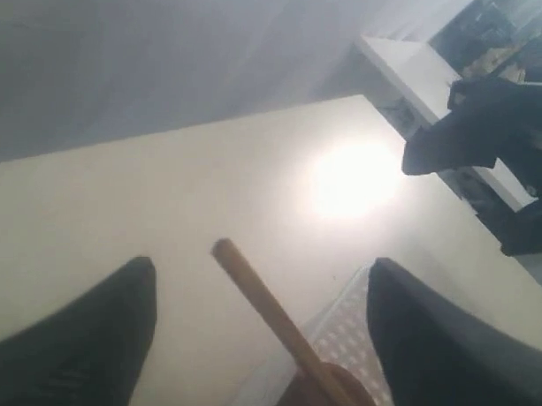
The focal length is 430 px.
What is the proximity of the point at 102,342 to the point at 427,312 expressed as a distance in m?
0.063

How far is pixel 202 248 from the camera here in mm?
311

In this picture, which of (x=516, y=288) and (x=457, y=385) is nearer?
(x=457, y=385)

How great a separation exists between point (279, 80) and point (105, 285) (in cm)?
100.5

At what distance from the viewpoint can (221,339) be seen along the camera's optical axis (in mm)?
274

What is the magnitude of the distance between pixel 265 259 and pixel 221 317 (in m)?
0.074

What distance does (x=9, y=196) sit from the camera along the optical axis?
0.248m

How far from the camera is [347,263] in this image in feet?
1.371

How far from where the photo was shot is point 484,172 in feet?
3.689

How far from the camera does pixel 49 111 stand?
2.098ft

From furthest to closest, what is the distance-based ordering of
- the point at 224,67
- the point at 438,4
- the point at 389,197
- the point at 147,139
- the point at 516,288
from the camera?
the point at 438,4
the point at 224,67
the point at 516,288
the point at 389,197
the point at 147,139

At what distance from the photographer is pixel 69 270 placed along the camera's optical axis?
242 millimetres

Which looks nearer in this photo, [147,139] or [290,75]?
[147,139]

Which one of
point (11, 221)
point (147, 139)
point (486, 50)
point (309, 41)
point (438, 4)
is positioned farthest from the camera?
point (486, 50)

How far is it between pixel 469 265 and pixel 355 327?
43.6 cm

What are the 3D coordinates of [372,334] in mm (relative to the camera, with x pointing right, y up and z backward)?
(27, -35, -119)

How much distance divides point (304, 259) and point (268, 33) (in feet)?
1.999

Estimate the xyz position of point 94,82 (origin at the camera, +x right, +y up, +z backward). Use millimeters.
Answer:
(-267, 183, -652)

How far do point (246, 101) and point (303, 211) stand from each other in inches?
25.33

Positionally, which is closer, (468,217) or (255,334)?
(255,334)

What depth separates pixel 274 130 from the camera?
49.6cm

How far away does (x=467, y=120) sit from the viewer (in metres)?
0.224

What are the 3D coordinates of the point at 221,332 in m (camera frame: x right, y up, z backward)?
(-0.031, -0.081, -0.277)
